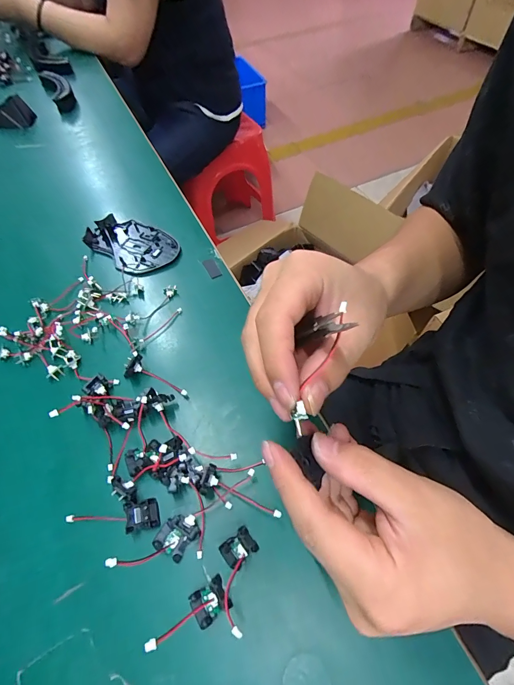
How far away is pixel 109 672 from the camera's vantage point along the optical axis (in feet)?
0.697

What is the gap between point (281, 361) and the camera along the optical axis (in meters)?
0.162

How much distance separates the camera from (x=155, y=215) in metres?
0.449

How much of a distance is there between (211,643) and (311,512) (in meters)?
0.149

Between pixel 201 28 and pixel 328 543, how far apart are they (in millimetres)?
1012

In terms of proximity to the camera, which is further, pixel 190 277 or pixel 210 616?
pixel 190 277

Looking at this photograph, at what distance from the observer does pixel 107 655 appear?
21.7cm

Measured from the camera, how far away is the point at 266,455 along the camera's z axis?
16.9 cm

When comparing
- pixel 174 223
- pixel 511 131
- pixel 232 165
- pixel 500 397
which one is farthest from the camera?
pixel 232 165

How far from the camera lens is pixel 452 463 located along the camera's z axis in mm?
314

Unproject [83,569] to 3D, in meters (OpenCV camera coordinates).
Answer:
(-0.123, 0.161, 0.241)

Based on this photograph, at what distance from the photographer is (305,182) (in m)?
1.792

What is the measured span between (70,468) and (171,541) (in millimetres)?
106

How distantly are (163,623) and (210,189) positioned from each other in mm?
1148

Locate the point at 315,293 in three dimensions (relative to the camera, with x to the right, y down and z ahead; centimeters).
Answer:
(3.1, -2.6, 17.8)

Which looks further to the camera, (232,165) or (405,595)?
(232,165)

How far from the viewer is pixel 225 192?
1.509 meters

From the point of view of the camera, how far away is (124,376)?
0.319m

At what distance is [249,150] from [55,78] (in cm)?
60.4

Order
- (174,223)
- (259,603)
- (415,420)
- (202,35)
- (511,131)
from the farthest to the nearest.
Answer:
(202,35)
(174,223)
(415,420)
(259,603)
(511,131)

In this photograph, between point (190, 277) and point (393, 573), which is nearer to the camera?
point (393, 573)

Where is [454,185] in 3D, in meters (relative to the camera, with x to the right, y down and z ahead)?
(0.171, -0.136, 0.294)

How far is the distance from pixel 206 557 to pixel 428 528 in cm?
16.0
